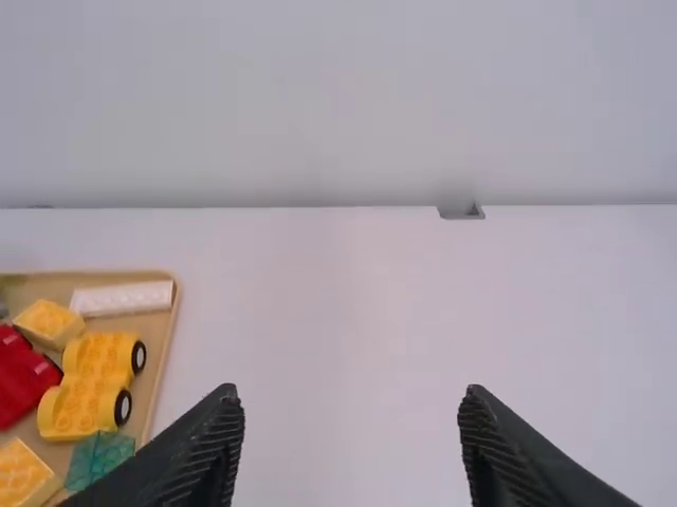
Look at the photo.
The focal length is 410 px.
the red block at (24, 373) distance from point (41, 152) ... 29.9cm
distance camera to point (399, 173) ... 58.2cm
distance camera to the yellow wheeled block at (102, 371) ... 34.8cm
